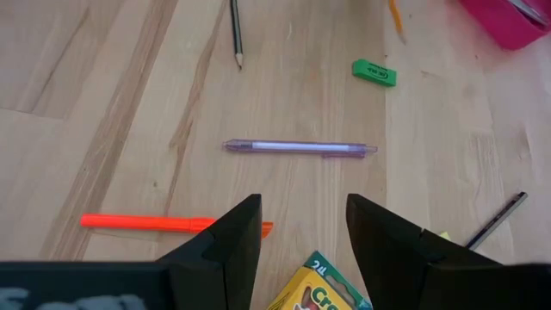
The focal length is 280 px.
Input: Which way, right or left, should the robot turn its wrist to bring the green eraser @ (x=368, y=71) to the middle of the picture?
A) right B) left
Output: A)
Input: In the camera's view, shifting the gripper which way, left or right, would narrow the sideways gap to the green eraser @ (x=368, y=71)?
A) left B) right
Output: B)
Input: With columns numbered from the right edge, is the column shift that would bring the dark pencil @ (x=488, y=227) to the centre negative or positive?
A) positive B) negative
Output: A)
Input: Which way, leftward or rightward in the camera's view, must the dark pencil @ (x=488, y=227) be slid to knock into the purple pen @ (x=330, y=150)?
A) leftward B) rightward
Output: A)
